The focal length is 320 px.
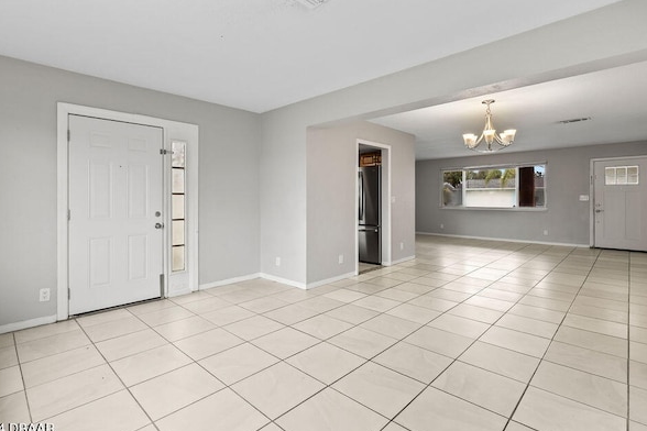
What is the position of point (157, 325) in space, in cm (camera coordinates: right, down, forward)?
(-162, 108, 308)

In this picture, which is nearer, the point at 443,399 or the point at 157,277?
the point at 443,399

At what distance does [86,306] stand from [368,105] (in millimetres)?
3721

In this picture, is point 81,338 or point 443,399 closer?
point 443,399

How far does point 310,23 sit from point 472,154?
324 inches

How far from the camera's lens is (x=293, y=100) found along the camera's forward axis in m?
4.27

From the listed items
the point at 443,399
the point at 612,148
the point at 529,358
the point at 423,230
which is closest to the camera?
the point at 443,399

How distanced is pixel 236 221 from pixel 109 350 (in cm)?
237

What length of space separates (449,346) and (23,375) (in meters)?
3.19

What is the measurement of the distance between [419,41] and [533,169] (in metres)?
7.75

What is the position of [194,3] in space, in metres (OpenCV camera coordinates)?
(-0.87, -1.43, 2.13)

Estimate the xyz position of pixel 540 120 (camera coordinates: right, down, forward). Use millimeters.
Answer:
(3649, -1603, 5511)

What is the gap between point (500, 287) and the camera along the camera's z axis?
4.50 m

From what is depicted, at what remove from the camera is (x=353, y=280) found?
4.86m

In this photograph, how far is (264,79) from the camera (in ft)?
11.5

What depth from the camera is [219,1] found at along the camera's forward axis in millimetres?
2117

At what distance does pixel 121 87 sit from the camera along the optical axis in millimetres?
3533

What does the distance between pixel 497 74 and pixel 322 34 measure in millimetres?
1464

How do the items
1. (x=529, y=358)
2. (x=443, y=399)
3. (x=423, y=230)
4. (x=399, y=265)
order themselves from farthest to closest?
(x=423, y=230) → (x=399, y=265) → (x=529, y=358) → (x=443, y=399)

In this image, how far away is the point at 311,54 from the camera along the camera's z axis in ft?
9.54

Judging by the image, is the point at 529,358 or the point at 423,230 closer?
the point at 529,358

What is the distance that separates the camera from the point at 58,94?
3117 mm

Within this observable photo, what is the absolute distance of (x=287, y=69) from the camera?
3.25m
